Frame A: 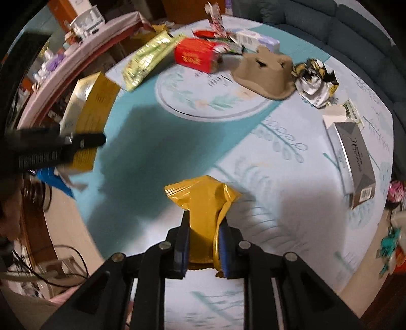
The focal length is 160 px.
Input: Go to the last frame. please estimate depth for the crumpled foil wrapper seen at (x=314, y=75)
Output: ~0.145 m
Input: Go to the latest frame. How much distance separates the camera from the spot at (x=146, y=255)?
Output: ~0.064 m
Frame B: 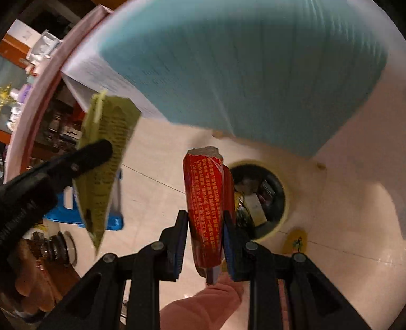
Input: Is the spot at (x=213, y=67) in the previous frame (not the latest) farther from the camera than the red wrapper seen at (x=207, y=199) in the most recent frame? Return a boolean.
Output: True
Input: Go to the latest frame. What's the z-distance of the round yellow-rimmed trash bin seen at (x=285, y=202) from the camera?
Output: ~0.396 m
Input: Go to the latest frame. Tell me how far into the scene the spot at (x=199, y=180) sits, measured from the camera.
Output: ~0.108 m
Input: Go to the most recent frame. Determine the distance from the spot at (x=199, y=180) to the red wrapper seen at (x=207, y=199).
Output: ~0.014 m
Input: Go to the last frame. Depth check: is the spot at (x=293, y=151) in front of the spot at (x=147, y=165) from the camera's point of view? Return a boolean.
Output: True
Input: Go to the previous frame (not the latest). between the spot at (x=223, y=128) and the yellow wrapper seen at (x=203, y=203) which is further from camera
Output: The spot at (x=223, y=128)
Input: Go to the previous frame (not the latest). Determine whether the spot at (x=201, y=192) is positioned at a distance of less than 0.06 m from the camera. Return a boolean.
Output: False
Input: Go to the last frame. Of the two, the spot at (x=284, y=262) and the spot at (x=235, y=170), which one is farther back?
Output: The spot at (x=235, y=170)
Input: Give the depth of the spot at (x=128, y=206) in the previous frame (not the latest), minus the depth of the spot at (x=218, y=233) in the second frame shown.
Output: 0.075 m
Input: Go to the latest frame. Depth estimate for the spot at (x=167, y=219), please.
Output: ~0.757 m
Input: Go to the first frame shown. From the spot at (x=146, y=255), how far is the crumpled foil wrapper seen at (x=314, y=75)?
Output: ~0.273 m
